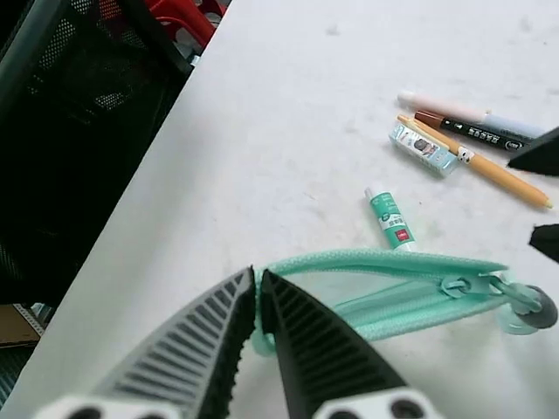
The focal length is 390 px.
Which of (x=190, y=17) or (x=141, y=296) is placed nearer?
(x=141, y=296)

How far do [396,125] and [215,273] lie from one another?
232mm

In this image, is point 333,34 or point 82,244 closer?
point 333,34

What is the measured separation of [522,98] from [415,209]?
128 mm

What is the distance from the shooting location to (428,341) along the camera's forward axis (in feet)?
1.00

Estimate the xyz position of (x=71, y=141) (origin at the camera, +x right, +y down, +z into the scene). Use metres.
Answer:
(-0.259, -0.086, 0.491)

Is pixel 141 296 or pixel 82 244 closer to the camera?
pixel 141 296

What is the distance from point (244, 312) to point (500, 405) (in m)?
0.25

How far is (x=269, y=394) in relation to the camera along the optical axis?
1.128 feet

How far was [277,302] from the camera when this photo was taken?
11.6 cm

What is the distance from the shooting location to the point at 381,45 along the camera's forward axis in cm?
41.1

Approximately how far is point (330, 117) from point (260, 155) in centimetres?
8.5

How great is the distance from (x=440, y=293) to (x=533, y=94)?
0.27 m

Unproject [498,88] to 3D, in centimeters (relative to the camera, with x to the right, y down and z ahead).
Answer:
(18.9, -10.6, 34.4)

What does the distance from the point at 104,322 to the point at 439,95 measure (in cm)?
42.6

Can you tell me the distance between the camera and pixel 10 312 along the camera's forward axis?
112.9cm

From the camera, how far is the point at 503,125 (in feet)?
1.07

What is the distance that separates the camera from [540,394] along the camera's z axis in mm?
264

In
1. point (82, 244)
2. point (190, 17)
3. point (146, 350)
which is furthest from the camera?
point (190, 17)

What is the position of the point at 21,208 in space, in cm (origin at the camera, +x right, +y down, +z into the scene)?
(-32.6, -0.4, 49.9)

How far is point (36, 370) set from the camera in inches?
18.57

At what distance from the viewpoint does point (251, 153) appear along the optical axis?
43.9cm

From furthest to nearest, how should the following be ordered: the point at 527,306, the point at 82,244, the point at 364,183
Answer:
the point at 82,244 → the point at 364,183 → the point at 527,306
